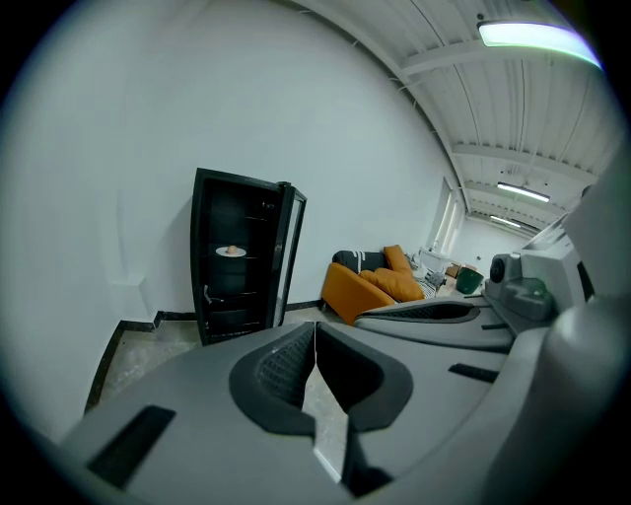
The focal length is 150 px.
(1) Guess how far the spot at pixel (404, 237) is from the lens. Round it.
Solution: 2.05 m
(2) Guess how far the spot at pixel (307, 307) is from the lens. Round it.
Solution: 1.54 m
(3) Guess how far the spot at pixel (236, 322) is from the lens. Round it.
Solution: 0.93 m
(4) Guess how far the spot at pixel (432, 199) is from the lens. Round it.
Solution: 2.19 m
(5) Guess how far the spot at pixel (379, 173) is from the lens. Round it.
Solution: 1.38 m
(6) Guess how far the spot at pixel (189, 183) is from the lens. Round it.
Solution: 0.70 m
